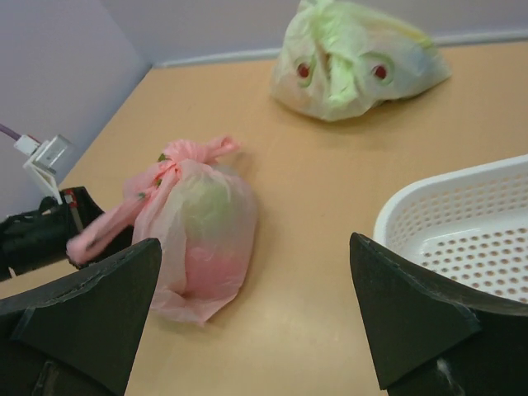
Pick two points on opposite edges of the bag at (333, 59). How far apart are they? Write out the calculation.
Physical span ≈ 22.5 cm
Edges: (284, 43), (425, 90)
Span in pixels = sqrt((425 - 284)^2 + (90 - 43)^2) = 149 px
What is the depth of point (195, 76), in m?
0.80
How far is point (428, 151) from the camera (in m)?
0.45
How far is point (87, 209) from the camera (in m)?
0.37
